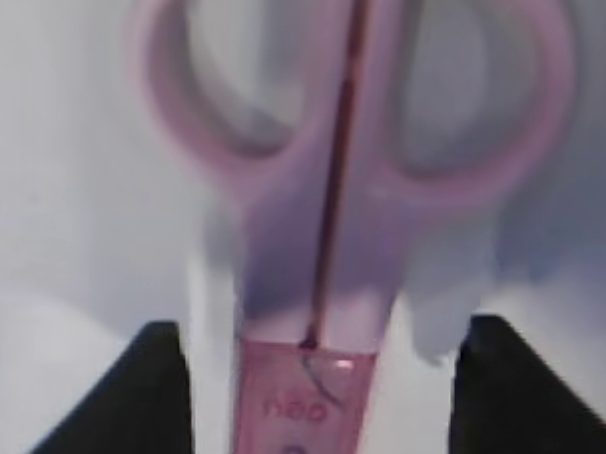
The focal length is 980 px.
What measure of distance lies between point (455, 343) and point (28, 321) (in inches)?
2.23

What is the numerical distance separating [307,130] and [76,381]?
4.8 cm

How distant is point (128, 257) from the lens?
0.128m

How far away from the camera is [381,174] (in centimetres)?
12.1

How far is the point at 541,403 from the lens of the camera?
0.315ft

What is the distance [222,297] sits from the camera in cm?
13.0

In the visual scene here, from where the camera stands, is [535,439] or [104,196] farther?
[104,196]

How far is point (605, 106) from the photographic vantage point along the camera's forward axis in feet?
0.387

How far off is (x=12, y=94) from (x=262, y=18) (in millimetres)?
32

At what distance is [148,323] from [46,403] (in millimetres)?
19

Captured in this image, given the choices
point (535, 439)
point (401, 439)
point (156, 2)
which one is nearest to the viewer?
point (535, 439)

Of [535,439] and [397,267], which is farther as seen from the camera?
[397,267]

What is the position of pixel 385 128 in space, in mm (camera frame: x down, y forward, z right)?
(-12, 119, 10)

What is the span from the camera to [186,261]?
5.03 inches

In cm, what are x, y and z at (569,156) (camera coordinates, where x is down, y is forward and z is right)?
(-0.9, 12.1, 3.3)

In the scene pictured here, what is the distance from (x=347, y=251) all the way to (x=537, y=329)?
2.8 centimetres

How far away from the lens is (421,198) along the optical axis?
0.401 feet

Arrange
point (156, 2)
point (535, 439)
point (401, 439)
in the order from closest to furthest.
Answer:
point (535, 439), point (156, 2), point (401, 439)

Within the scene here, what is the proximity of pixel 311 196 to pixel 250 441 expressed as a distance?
0.036m

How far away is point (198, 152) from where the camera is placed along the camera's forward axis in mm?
121

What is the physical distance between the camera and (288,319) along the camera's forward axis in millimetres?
128

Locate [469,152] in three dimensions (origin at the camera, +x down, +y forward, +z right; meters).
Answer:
(-0.009, 0.121, 0.021)
